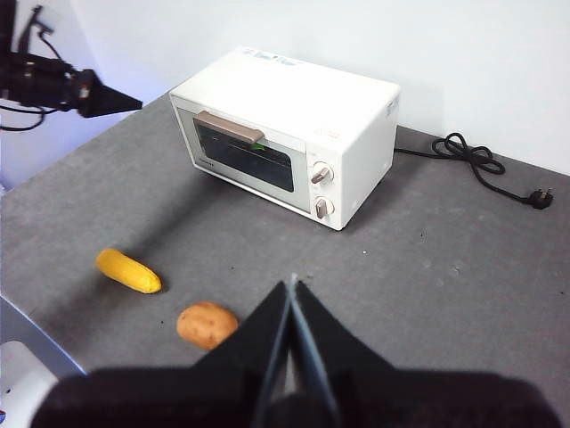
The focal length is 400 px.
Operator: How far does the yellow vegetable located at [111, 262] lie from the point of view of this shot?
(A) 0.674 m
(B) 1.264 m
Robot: (A)
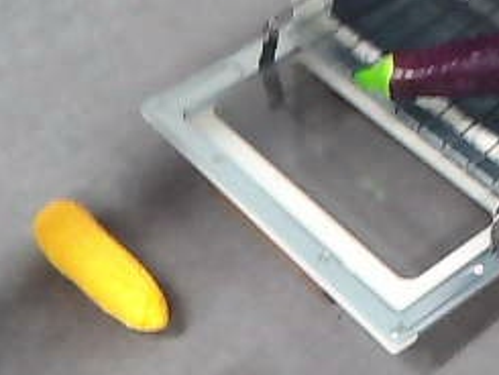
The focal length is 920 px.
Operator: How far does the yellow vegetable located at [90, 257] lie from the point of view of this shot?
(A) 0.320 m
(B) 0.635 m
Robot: (B)
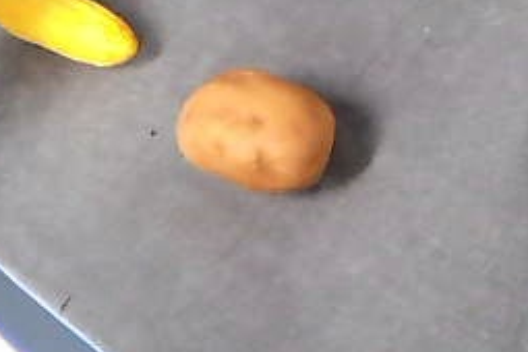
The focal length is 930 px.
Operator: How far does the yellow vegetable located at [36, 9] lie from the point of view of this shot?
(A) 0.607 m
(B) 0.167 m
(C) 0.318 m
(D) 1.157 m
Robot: (A)
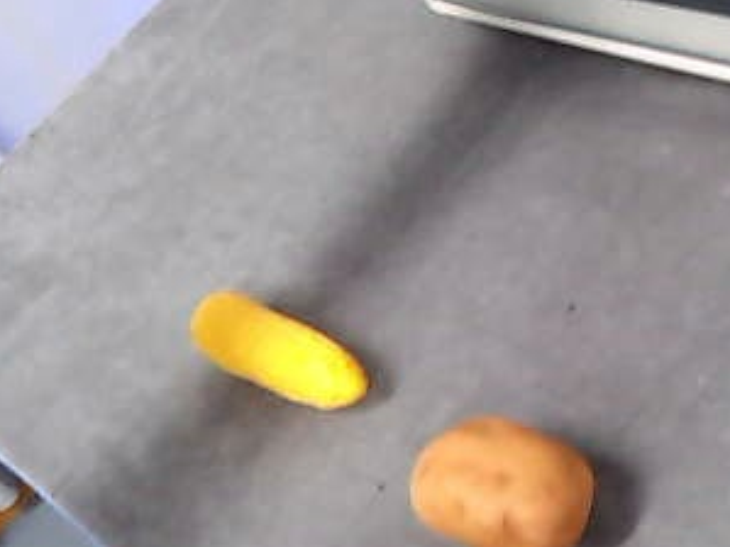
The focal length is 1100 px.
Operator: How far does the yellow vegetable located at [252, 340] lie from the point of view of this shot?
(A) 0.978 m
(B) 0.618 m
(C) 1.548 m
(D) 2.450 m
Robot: (B)
